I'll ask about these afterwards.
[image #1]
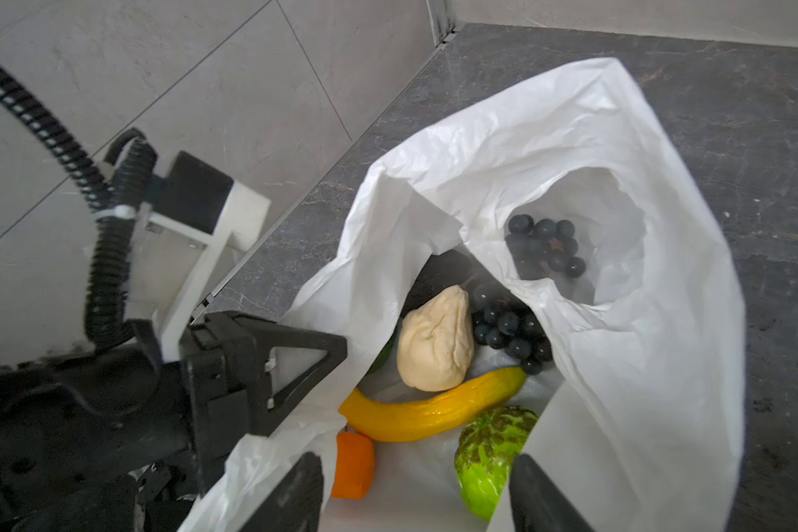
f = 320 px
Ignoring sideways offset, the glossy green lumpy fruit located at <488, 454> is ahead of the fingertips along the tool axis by 0.080 metres.
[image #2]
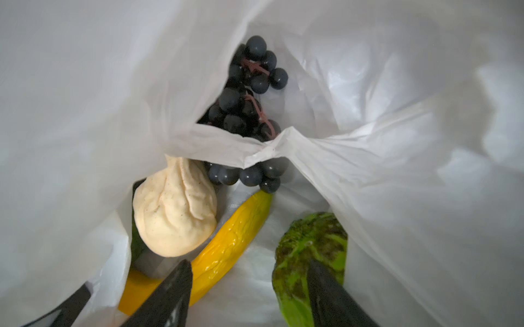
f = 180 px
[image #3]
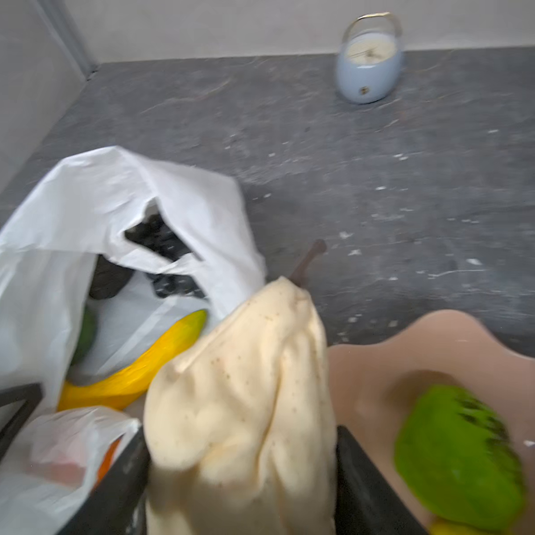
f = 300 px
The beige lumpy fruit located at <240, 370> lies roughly 0.028 metres from the fingertips.
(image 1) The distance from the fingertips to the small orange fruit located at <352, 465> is 0.196 metres.
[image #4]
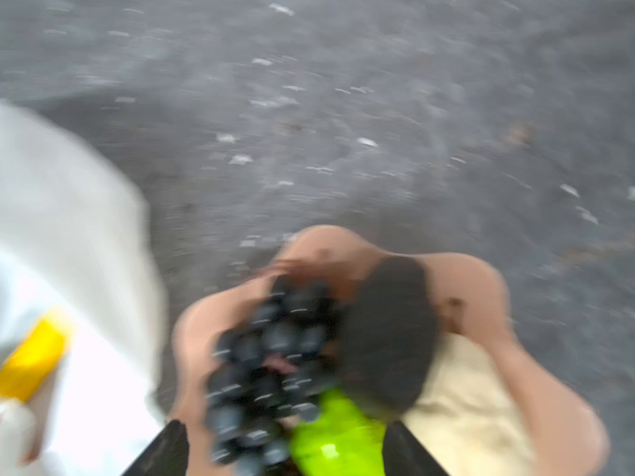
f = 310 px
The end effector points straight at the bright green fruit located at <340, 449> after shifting 0.031 metres to the right and 0.076 metres down.
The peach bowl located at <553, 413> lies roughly 0.173 metres from the fingertips.
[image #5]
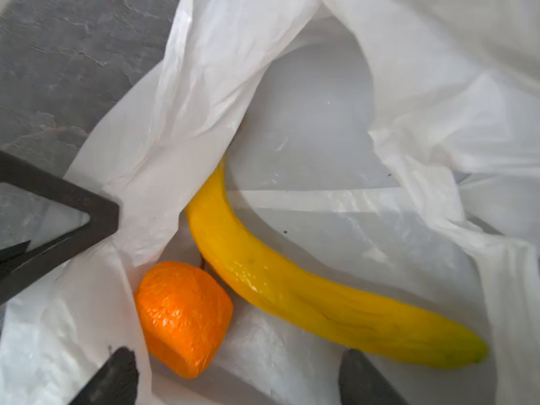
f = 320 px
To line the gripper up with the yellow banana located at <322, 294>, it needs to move 0.044 metres to the right.
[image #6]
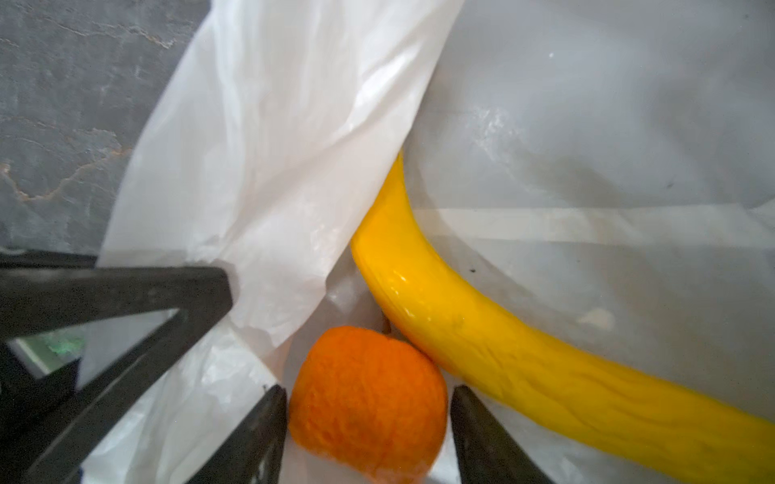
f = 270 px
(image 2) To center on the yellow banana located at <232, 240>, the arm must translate left.
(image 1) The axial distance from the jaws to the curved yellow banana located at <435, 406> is 0.136 metres.
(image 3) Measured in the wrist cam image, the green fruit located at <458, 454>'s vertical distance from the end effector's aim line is 0.079 metres down.
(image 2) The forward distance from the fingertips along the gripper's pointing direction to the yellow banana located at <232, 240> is 0.044 metres.
